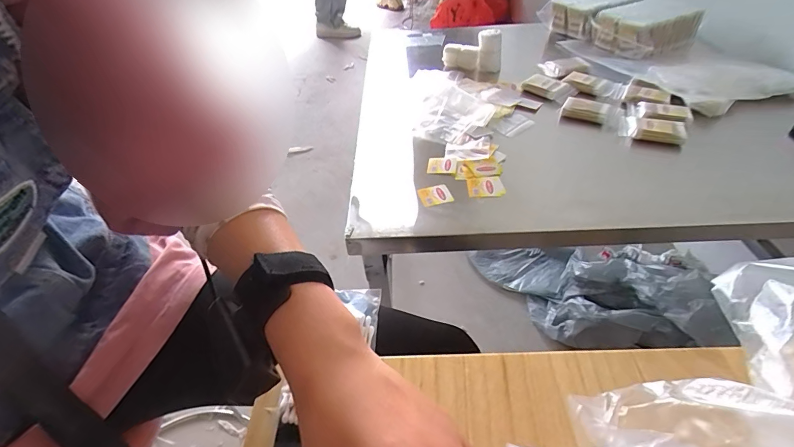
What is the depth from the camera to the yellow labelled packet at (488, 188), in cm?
54.8
